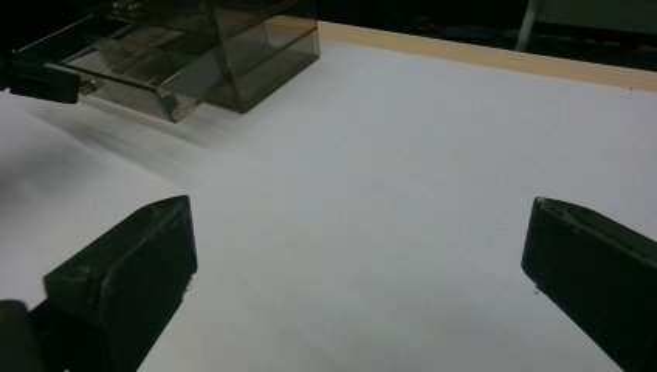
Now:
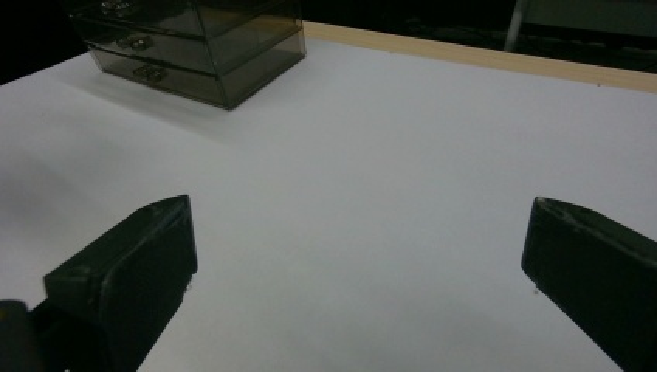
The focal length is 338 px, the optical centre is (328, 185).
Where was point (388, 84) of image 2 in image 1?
[407, 87]
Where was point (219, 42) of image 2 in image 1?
[233, 43]
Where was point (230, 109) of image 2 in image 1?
[243, 112]
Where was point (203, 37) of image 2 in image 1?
[217, 38]
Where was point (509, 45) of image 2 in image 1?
[521, 45]
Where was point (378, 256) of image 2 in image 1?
[405, 274]
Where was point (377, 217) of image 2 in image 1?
[402, 231]
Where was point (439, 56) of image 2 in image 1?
[458, 57]
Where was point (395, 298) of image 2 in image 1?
[426, 321]
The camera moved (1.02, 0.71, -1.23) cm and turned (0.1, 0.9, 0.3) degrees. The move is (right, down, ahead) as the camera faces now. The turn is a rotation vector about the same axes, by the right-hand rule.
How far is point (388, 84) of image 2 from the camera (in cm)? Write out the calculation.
Match in image 1: (407, 87)
Lens distortion: small
With the camera's turn undone = (407, 87) rotated by (-0.1, -0.9, -0.3) degrees = (401, 88)
Parallax in x = 401 − 388 = 13 px
Pixels from centre = 401 − 328 = 73 px
Depth = (focal length × move right − pixels from centre × move ahead) ÷ parallax = (338 × 1.02 − 73 × (-1.23)) ÷ 13 = (344.76 − (-89.79)) ÷ 13 = 434.55 ÷ 13 = 33.4 cm
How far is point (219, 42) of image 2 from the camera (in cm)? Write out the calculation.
Match in image 1: (233, 43)
Lens distortion: small
With the camera's turn undone = (233, 43) rotated by (-0.1, -0.9, -0.3) degrees = (227, 44)
Parallax in x = 227 − 219 = 8 px, too small to triangulate
Estimated depth ≈ 29.0 cm
